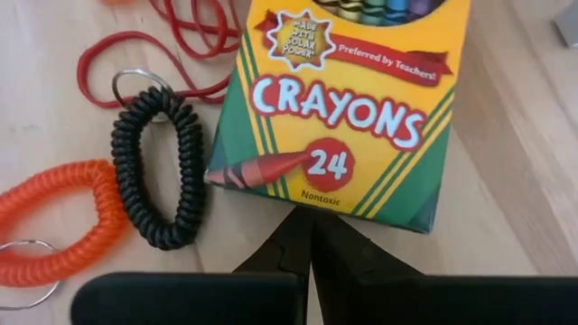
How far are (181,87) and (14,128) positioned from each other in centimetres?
7.1

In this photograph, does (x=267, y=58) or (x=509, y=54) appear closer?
(x=267, y=58)

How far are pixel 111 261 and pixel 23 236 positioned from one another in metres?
0.036

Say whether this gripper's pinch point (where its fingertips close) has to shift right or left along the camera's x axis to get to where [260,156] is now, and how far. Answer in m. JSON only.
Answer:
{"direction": "left", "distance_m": 0.018}

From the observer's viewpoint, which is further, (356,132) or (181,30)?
(181,30)

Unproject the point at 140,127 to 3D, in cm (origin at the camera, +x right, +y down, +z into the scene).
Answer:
(-5.7, -1.4, 11.3)

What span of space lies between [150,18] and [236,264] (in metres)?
0.113

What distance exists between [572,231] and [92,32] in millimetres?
215

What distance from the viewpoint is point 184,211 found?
10.9 cm

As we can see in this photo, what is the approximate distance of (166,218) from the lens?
0.114 metres

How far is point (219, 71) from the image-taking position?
0.125 metres

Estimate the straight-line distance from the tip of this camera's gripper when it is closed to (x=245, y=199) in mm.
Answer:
28

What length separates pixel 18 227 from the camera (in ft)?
0.372

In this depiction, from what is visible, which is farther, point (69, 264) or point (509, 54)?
point (509, 54)

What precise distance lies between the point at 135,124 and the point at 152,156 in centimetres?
1.5

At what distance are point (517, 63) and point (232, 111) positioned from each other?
0.125 meters

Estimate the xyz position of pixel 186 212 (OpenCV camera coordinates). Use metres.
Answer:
(-0.037, 0.018, 0.109)

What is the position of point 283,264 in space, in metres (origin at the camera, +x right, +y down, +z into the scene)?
(-0.001, 0.021, 0.062)

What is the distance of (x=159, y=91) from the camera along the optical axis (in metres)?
0.112

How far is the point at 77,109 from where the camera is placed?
122 millimetres

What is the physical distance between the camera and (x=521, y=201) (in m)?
0.116

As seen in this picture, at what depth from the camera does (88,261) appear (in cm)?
10.7

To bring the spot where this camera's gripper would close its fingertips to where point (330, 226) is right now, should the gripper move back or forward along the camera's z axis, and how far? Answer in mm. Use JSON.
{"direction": "back", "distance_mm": 25}

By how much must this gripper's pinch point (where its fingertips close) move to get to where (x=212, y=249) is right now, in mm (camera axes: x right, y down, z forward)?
(-39, 14, 3)

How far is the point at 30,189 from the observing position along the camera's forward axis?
0.361 ft
